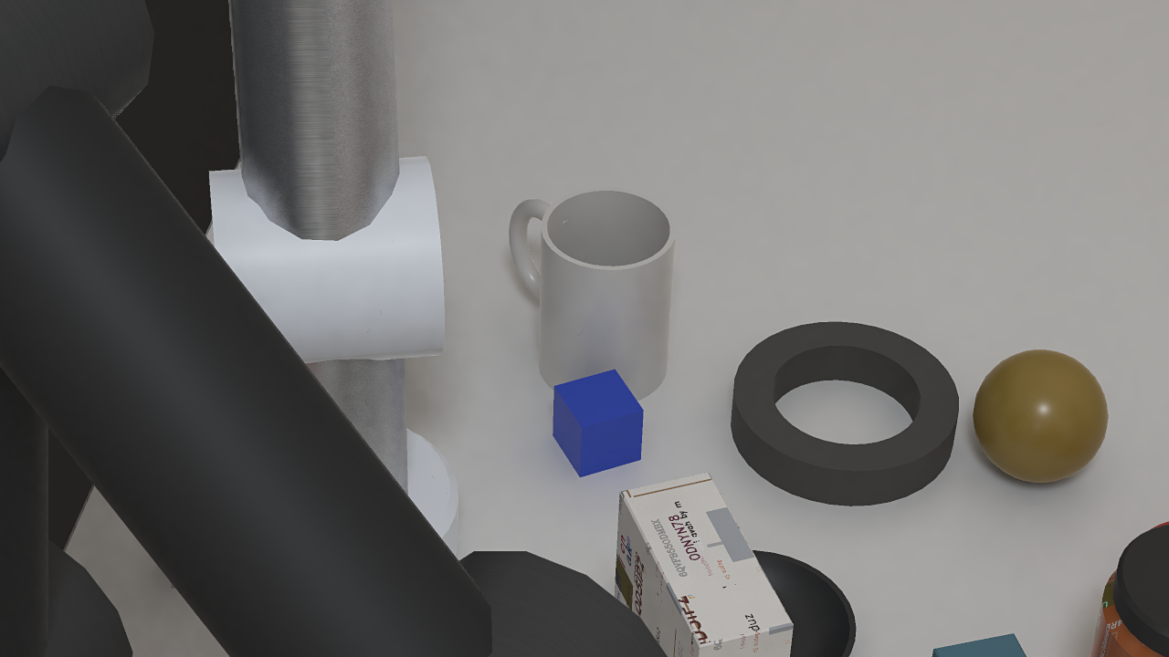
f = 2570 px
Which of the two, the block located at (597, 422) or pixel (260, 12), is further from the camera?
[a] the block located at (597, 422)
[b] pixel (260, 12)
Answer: [a] the block located at (597, 422)
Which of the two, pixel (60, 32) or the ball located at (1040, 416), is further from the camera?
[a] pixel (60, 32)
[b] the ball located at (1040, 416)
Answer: [b] the ball located at (1040, 416)
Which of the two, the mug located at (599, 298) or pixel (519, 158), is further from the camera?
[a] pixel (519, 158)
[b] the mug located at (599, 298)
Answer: [a] pixel (519, 158)
